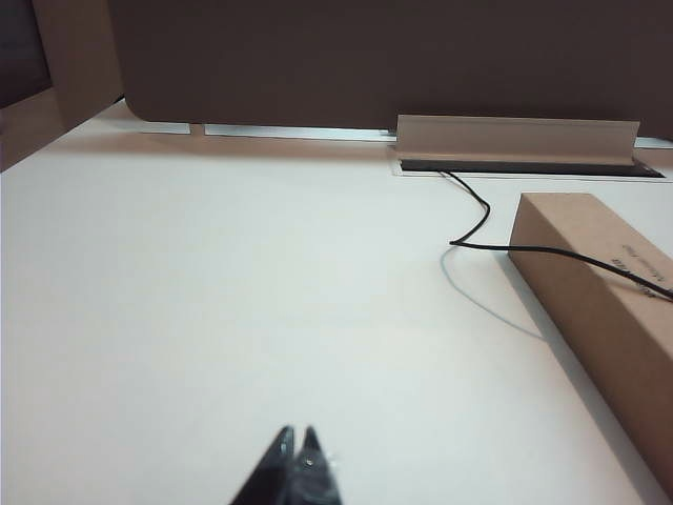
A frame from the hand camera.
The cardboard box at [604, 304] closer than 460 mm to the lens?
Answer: yep
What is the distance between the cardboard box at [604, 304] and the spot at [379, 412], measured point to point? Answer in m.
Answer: Roughly 0.16 m.
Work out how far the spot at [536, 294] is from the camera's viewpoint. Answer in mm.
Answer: Somewhere near 405 mm.
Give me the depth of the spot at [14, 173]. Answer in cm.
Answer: Roughly 61 cm.
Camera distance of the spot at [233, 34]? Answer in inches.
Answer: About 27 in.
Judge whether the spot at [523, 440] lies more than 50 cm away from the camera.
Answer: nope
